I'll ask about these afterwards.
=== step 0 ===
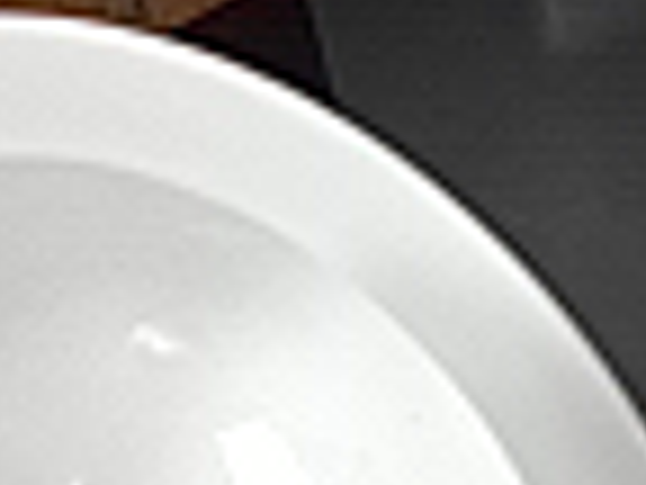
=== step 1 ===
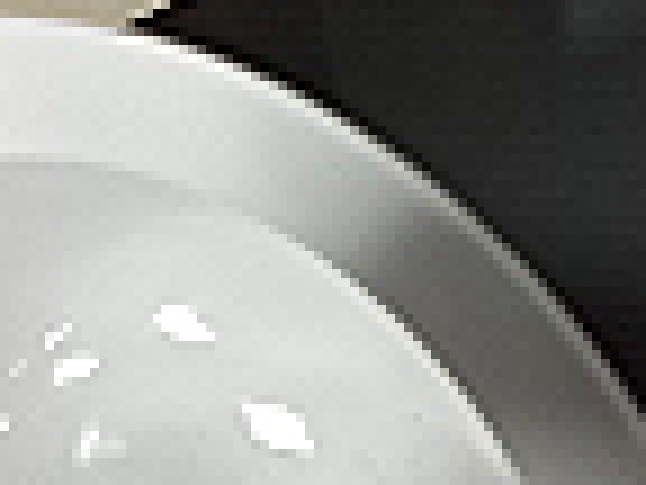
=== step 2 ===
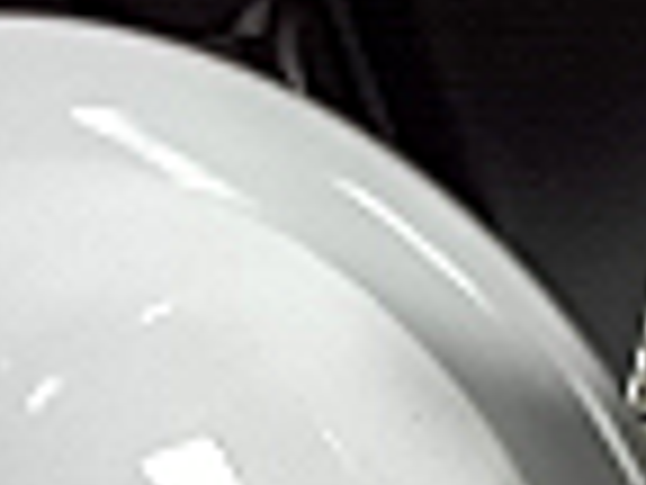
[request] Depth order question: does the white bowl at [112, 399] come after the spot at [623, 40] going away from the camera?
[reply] no
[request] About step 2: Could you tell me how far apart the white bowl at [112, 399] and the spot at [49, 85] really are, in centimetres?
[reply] About 6 cm, straight-line.
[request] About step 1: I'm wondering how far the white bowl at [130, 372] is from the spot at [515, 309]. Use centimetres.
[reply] About 9 cm, straight-line.
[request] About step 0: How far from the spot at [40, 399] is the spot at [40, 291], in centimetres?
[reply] ~2 cm
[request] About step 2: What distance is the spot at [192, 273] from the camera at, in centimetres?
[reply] I'd estimate 14 cm.
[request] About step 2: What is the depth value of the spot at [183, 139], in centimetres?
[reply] About 12 cm.
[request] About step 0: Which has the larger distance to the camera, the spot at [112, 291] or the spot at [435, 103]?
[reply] The spot at [435, 103] is the farther one.
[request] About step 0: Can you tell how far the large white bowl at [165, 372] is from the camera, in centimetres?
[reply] Looks like 17 cm.
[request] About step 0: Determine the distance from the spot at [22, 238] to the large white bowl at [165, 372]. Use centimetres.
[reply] About 4 cm apart.
